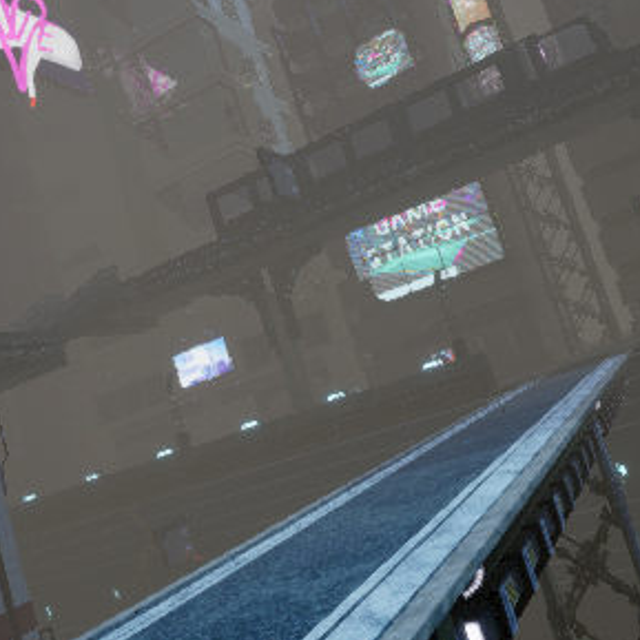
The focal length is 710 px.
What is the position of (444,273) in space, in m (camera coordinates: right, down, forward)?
(8.04, -2.98, 44.33)

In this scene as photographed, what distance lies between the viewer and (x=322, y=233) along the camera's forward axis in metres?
39.9

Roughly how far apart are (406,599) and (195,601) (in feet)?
11.5

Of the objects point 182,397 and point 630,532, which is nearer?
point 630,532

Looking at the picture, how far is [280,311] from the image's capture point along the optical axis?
42.0 m

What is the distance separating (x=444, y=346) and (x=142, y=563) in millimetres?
22035

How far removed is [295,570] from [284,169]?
30.4m

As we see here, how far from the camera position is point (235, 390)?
2263 inches

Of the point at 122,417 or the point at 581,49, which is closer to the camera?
the point at 581,49

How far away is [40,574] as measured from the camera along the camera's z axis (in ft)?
151

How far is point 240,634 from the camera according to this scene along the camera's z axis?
20.7 ft

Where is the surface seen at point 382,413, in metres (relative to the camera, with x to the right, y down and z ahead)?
(3.30, 4.67, 35.87)

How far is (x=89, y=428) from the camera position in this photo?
70.3 meters

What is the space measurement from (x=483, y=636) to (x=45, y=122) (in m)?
67.6

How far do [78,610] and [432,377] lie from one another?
88.6 ft

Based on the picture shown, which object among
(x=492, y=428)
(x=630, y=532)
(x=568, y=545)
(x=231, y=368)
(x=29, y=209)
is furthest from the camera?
(x=29, y=209)

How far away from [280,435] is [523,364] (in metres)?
15.4

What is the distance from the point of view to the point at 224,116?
58.0 m

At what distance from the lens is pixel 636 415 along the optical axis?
29.8 m

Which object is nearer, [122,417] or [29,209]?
[122,417]

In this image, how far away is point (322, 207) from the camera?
1473 inches

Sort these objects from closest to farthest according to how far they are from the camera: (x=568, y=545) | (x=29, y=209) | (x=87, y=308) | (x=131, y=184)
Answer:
(x=568, y=545)
(x=87, y=308)
(x=131, y=184)
(x=29, y=209)

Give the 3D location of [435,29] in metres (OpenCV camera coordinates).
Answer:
(9.17, -22.64, 54.01)
